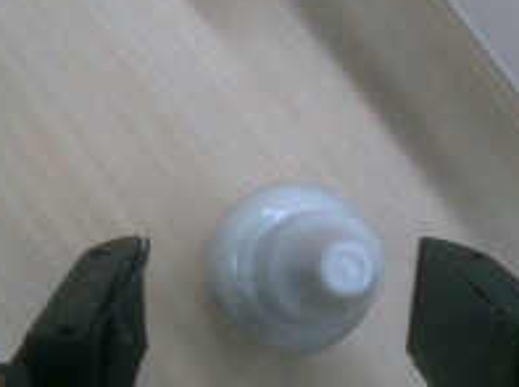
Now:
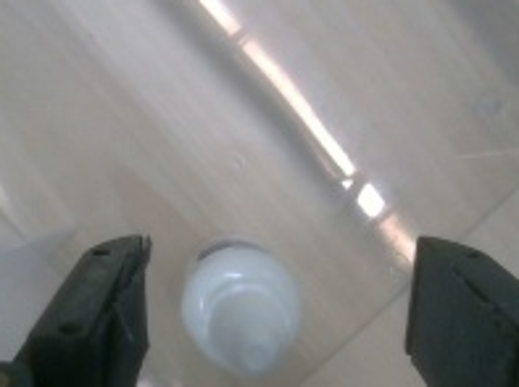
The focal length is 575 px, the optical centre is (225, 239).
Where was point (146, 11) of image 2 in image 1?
out of view
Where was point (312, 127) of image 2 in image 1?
out of view
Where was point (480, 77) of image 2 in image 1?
out of view
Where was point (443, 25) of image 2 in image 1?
out of view
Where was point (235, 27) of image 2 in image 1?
out of view
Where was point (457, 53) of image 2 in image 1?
out of view
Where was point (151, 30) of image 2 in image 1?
out of view
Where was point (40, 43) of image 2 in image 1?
out of view
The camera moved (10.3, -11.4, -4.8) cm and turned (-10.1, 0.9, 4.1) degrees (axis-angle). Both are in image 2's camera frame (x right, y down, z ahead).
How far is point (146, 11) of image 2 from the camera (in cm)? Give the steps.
Same point in image 1: out of view, so can't triangulate
Depth by eye ~ 18.1 cm
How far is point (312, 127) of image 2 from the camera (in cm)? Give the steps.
Same point in image 1: out of view, so can't triangulate
Depth by eye ~ 19.0 cm
